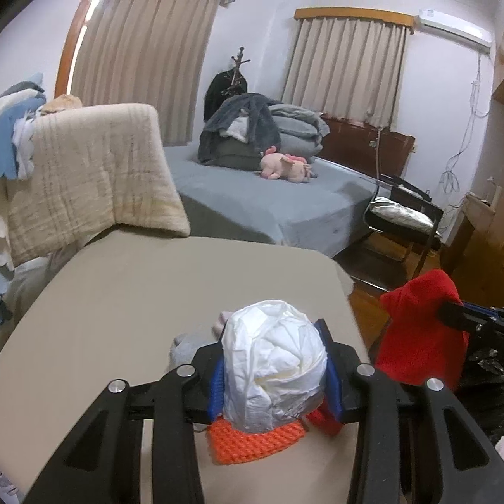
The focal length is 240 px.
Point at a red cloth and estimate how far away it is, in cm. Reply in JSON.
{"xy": [420, 349], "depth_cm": 16.8}
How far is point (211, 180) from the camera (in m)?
1.070
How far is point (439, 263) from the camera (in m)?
1.993
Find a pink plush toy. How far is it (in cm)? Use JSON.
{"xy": [275, 165], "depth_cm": 127.5}
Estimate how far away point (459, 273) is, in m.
1.253
